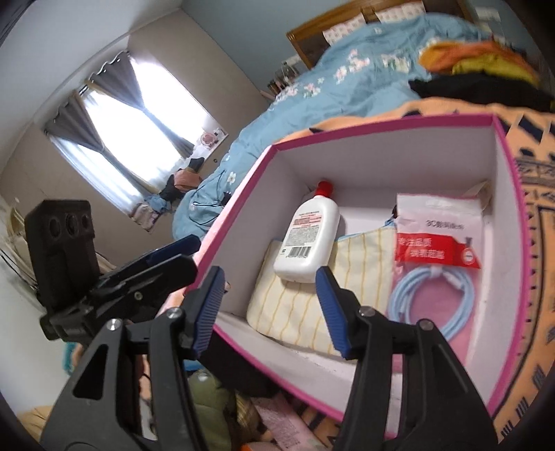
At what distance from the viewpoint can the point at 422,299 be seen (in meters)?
0.140

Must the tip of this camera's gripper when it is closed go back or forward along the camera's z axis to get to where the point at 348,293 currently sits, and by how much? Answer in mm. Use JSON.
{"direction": "back", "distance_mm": 40}

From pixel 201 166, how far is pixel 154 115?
894 millimetres

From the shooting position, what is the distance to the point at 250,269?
290 millimetres

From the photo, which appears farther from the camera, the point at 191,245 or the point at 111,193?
the point at 111,193

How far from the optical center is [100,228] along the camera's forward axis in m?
1.633

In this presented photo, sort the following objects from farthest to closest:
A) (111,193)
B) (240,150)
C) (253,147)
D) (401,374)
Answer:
1. (111,193)
2. (240,150)
3. (253,147)
4. (401,374)

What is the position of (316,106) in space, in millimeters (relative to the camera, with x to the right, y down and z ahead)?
(191, -447, 766)

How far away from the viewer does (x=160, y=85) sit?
6.417 feet

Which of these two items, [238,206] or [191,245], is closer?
[191,245]

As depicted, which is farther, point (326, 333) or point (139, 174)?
point (139, 174)

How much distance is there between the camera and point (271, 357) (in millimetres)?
146

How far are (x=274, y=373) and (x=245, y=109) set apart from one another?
2851 mm

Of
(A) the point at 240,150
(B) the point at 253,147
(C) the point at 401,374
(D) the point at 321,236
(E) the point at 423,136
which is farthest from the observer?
(A) the point at 240,150

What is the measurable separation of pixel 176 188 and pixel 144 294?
87.53 inches

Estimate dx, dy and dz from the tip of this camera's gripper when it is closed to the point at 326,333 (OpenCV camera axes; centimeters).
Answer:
(5.6, 7.9, 5.6)

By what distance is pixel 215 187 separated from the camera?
1.027 meters

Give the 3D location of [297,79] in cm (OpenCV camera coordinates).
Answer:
(23.8, -114.5, 151.0)

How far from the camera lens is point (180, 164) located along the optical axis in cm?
237.8

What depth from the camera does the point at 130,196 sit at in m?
2.087

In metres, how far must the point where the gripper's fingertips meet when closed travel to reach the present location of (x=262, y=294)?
0.153

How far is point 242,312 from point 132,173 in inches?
94.38

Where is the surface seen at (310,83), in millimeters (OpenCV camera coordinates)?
(282, -907, 1232)

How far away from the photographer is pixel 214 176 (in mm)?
1141

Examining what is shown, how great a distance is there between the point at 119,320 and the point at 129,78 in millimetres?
2896

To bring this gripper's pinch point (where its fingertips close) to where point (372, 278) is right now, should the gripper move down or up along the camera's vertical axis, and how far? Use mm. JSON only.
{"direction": "down", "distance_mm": 23}

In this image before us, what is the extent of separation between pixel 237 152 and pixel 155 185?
5.339ft
